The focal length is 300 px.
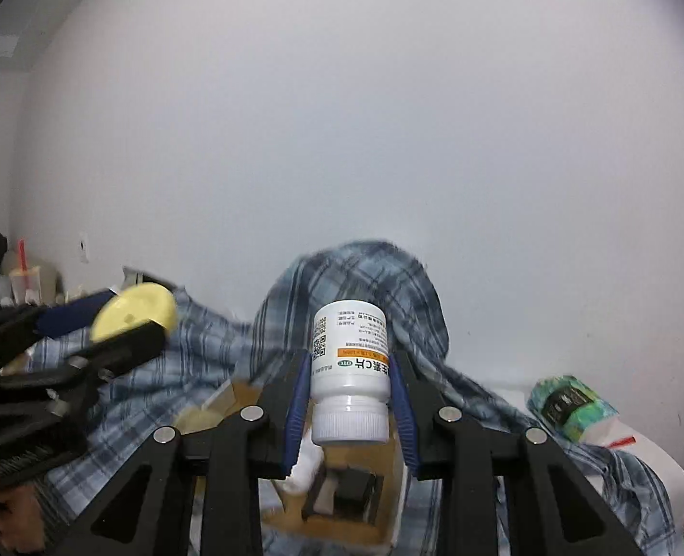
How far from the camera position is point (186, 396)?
348 mm

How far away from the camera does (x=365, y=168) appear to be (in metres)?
0.442

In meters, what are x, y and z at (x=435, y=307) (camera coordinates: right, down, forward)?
(0.121, 0.038, 0.368)

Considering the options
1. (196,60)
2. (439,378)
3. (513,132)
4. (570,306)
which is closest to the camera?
(439,378)

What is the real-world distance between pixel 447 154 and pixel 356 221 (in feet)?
0.590

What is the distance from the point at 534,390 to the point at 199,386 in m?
0.518

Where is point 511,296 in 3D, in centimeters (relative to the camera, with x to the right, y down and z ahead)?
(27.4, 3.0, 42.3)

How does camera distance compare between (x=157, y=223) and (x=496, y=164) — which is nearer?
(x=496, y=164)

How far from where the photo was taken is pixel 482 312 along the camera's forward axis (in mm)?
442

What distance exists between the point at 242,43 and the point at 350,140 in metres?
0.334

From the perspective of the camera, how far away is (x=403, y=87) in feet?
1.286

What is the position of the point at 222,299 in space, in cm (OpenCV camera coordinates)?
(-24.2, 4.2, 56.6)

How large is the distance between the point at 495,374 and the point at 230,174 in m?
0.608

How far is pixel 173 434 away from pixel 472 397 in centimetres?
33.9

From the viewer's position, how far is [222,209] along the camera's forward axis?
1.723 ft

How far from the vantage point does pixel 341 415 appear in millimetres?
97

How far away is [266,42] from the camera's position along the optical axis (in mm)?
423

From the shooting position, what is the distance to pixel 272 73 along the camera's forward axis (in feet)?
1.438

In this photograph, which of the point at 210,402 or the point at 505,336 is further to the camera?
the point at 505,336

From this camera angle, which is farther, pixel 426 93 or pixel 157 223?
pixel 157 223

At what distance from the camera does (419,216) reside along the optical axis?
1.436 feet

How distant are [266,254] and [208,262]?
0.142 metres

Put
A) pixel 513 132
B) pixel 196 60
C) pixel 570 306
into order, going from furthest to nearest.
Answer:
pixel 196 60 → pixel 570 306 → pixel 513 132
